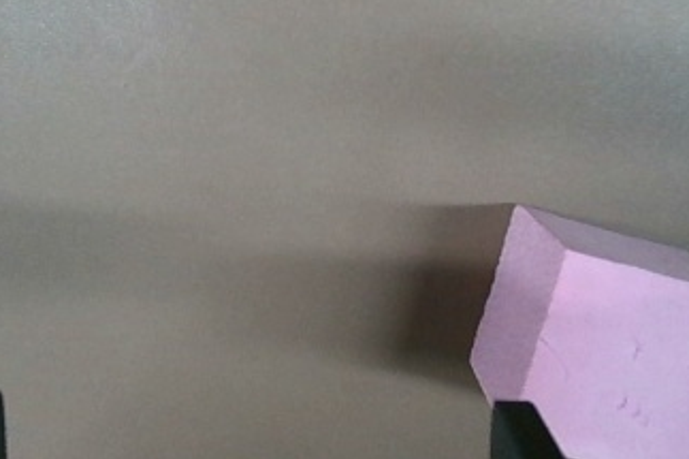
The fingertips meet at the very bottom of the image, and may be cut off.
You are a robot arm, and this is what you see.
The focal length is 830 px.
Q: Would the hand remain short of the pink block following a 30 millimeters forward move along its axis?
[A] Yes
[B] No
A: A
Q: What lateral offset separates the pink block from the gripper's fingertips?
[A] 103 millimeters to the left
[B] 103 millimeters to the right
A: B
